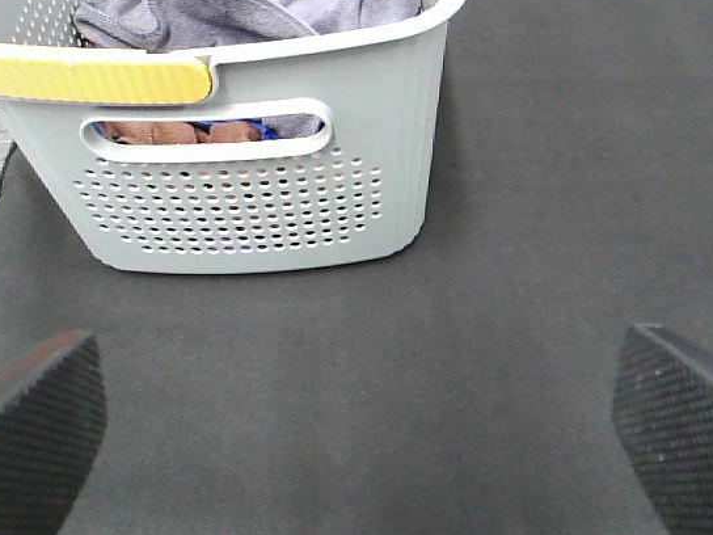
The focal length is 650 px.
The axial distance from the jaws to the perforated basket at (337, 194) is 243 mm.
